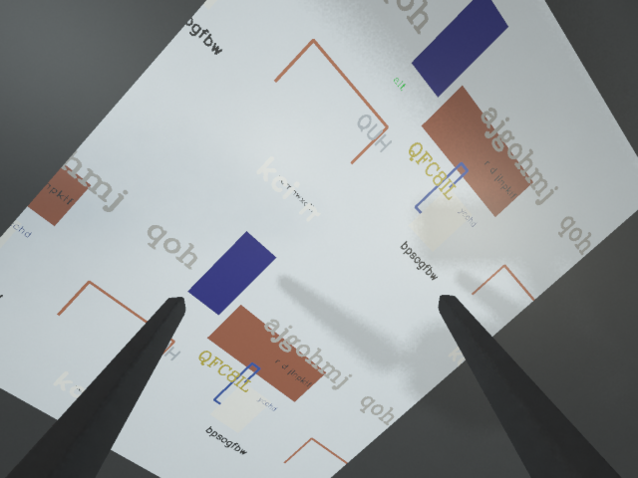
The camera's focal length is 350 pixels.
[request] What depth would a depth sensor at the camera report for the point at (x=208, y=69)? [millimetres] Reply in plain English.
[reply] From the lens, the point at (x=208, y=69) is about 138 mm away.
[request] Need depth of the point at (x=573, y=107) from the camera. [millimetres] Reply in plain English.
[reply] The point at (x=573, y=107) lies at roughly 162 mm from the camera.
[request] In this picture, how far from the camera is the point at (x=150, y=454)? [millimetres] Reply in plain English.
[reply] The depth of the point at (x=150, y=454) is 186 mm.
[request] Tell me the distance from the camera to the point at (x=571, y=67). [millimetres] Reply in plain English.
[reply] Looking through the camera, the point at (x=571, y=67) is about 156 mm away.
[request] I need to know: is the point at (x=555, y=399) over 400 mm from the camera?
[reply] nope
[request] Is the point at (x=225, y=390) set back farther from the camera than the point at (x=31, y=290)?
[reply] yep
